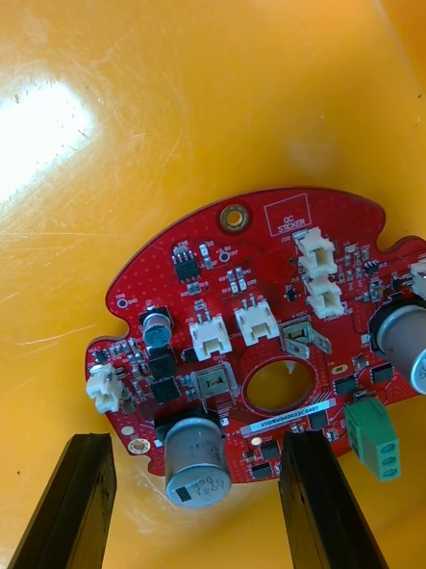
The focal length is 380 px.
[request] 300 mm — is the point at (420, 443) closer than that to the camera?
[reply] Yes.
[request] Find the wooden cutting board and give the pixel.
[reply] Not found.
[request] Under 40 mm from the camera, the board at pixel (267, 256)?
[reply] No.
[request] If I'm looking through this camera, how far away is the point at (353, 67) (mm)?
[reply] 87
